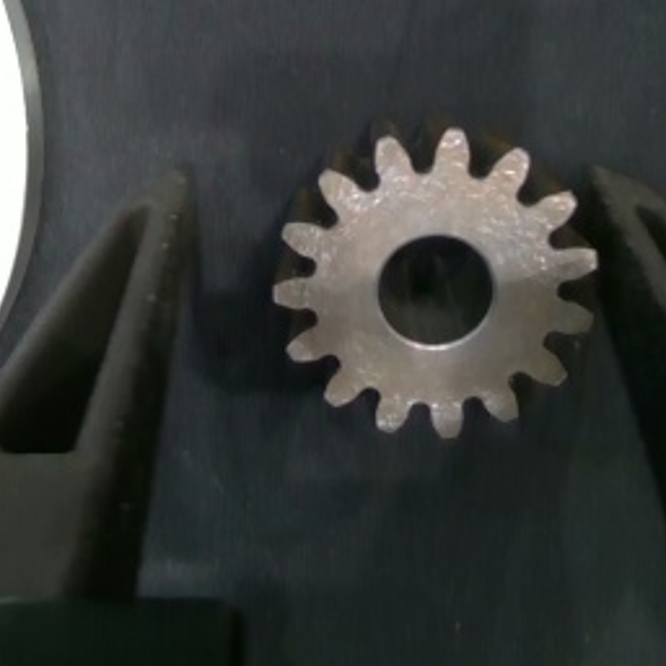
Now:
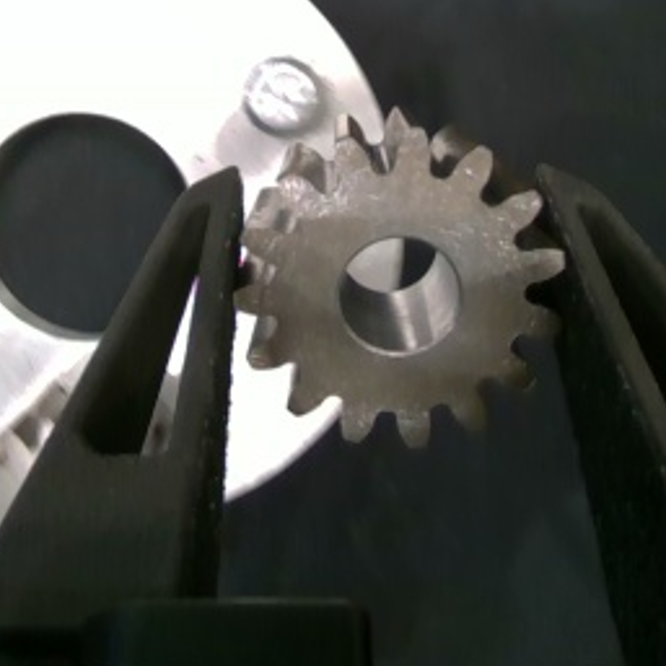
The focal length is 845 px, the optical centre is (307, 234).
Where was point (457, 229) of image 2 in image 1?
moved
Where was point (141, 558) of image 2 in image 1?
on the gripper
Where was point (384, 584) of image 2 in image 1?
hidden
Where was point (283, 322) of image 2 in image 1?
on the gripper
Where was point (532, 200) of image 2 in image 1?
on the gripper
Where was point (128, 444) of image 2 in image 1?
on the gripper
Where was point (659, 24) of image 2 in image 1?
out of view
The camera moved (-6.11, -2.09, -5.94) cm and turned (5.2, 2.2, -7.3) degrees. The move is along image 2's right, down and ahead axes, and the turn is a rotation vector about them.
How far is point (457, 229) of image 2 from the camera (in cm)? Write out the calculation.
In image 1: it moved, so can't triangulate
Depth ≈ 10.2 cm
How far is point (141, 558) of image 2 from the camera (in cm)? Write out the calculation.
In image 1: it moves with the camera, so can't triangulate
Depth ≈ 6.7 cm
